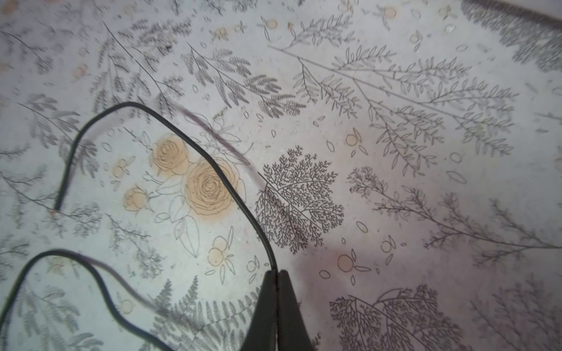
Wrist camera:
Who's closer to the camera, the surface at (x=351, y=235) or the surface at (x=99, y=152)?
the surface at (x=351, y=235)
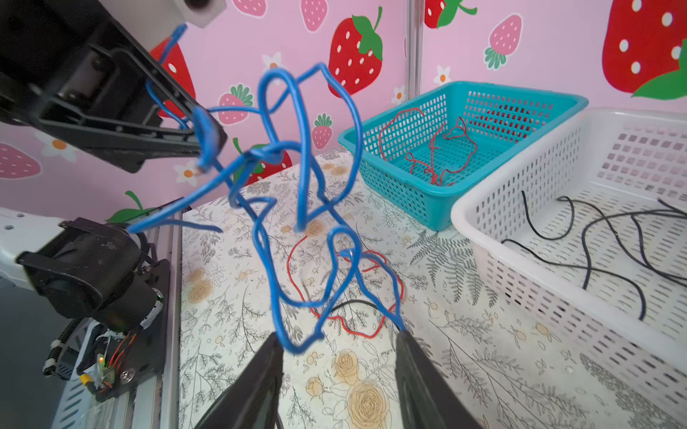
Who's closer to the camera, the surface at (x=212, y=40) or the surface at (x=407, y=276)?
the surface at (x=407, y=276)
